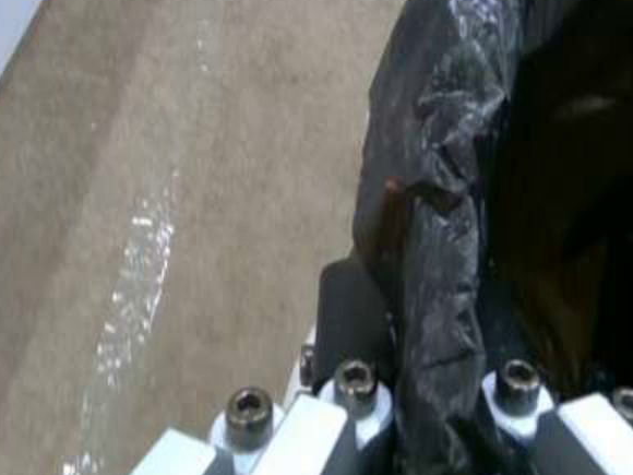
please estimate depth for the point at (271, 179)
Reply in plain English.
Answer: Looking through the camera, the point at (271, 179) is about 67.6 cm away.
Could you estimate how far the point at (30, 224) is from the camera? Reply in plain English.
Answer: The distance between the lens and the point at (30, 224) is 61.8 cm.
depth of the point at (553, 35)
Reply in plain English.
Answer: The depth of the point at (553, 35) is 14.5 cm.
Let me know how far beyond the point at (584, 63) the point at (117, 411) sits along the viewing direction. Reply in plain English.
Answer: The depth of the point at (117, 411) exceeds that of the point at (584, 63) by 36.9 cm.
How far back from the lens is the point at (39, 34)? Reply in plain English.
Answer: The distance from the camera to the point at (39, 34) is 75.4 cm.
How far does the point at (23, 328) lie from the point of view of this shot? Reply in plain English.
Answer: The camera sees the point at (23, 328) at a depth of 56.2 cm.
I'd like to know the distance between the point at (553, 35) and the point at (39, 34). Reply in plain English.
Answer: The segment joining the point at (553, 35) and the point at (39, 34) has a length of 76.9 cm.
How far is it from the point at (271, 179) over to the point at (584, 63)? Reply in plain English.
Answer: The distance from the point at (271, 179) to the point at (584, 63) is 53.4 cm.
